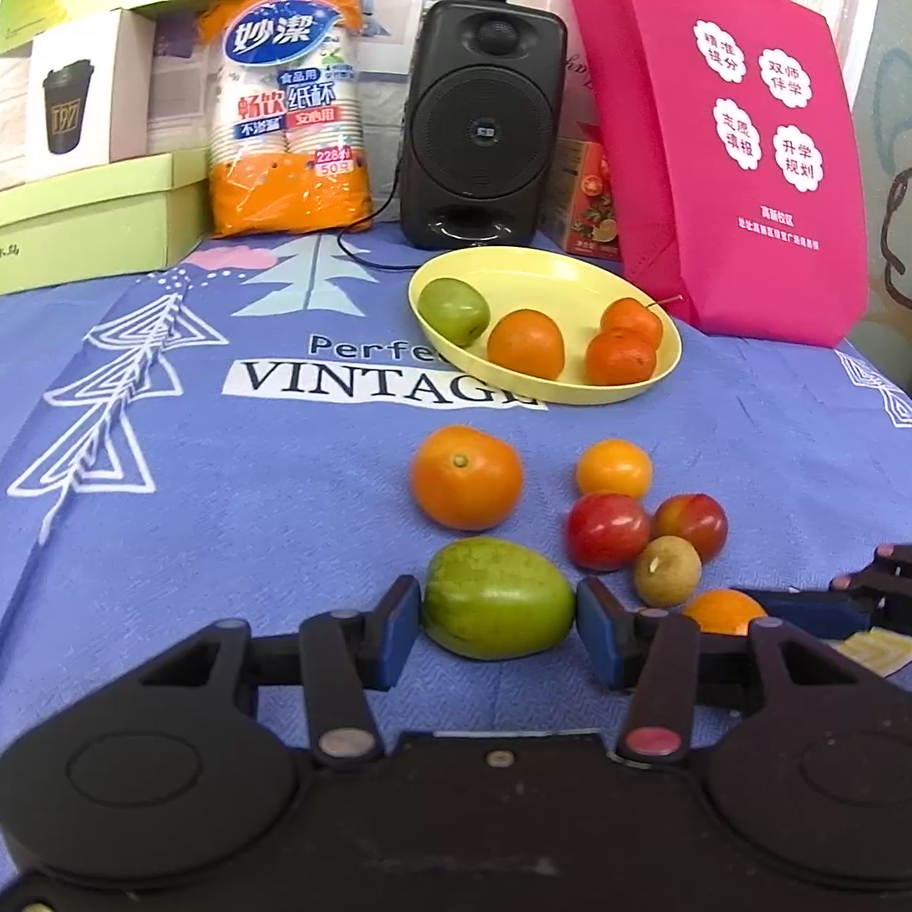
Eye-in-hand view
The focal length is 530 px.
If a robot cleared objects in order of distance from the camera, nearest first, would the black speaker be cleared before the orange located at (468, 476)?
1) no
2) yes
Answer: 1
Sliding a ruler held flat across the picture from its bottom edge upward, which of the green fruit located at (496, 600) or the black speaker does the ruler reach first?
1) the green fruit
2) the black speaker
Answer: 1
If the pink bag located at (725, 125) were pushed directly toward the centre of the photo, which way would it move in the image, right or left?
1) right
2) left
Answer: 2
